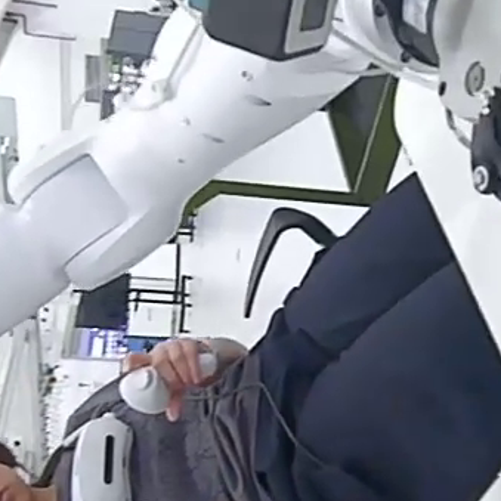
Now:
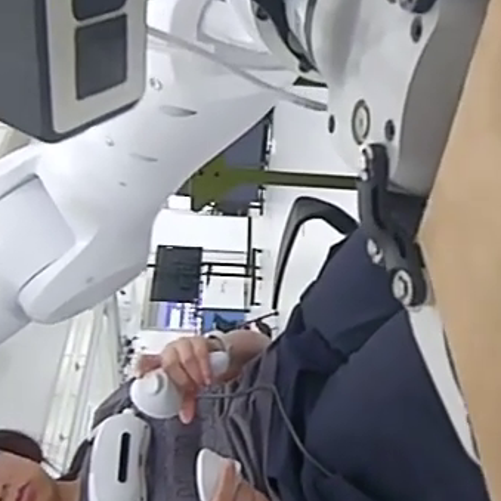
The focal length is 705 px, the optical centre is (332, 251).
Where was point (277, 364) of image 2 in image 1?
[261, 365]
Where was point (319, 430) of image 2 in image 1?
[312, 423]
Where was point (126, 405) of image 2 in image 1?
[110, 407]
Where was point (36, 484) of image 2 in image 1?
[13, 489]
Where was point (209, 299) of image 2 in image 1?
[135, 326]
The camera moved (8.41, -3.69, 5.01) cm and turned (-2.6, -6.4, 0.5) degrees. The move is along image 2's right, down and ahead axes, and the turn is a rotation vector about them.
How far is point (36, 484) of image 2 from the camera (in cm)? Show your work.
Match in image 1: (13, 489)
Lens distortion: too large to triangulate
Depth ≈ 98.1 cm
